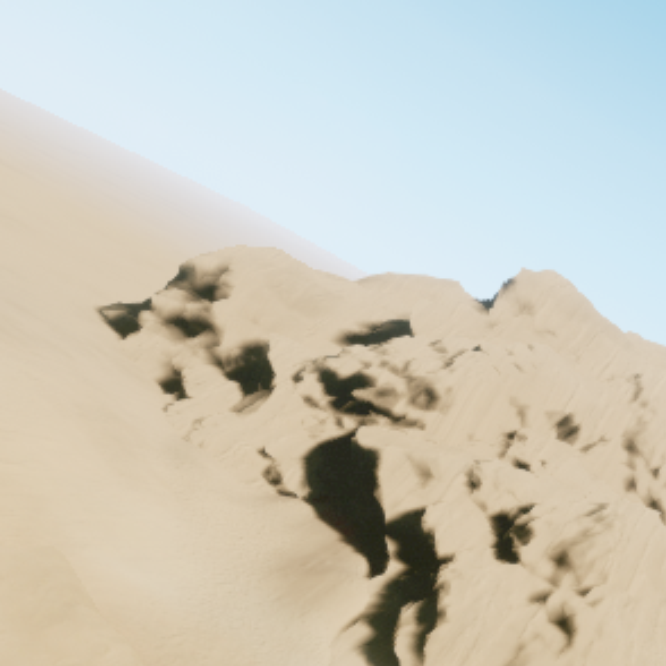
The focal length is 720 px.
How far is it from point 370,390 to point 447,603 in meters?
25.8

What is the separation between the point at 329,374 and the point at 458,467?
59.1ft

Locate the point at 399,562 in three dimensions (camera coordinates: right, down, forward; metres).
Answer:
(4.13, 14.01, 42.85)

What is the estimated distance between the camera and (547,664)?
102 ft

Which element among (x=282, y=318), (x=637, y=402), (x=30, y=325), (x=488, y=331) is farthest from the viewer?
(x=282, y=318)

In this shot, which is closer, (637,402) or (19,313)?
(637,402)

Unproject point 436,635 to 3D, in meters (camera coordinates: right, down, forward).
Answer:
(4.98, 14.61, 33.51)

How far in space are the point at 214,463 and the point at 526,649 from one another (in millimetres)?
28618

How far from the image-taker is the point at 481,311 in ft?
234

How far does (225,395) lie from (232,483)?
14.1 m

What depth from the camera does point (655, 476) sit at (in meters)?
55.6

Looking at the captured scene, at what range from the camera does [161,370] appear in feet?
242

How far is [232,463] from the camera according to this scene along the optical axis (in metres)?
55.6

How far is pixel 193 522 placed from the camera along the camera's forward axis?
144ft

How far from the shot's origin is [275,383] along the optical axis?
64119mm

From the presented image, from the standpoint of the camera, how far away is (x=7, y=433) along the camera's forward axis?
37938 mm

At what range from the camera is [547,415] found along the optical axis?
186ft

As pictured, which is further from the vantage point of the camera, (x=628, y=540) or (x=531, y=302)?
(x=531, y=302)

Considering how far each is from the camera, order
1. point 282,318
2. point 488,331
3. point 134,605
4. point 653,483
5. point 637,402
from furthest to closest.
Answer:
point 282,318 > point 488,331 > point 637,402 > point 653,483 > point 134,605

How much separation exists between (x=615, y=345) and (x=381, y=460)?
2948 centimetres

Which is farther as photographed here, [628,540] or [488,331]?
[488,331]

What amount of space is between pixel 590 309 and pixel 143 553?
5052 cm

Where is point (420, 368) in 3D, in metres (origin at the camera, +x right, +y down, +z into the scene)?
(7.28, 3.01, 58.54)
